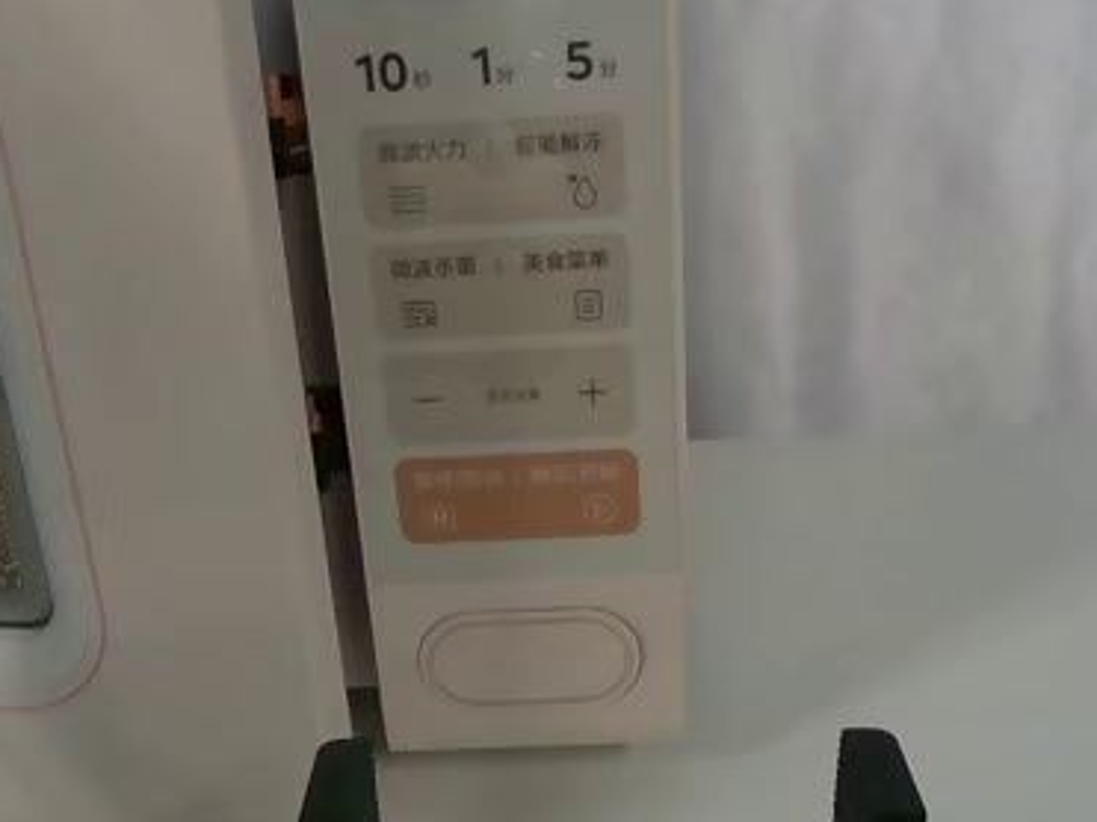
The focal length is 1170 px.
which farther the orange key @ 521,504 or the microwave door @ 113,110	orange key
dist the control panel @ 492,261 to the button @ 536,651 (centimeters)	10
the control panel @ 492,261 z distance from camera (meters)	0.26
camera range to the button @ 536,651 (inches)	12
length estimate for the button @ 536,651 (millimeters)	57
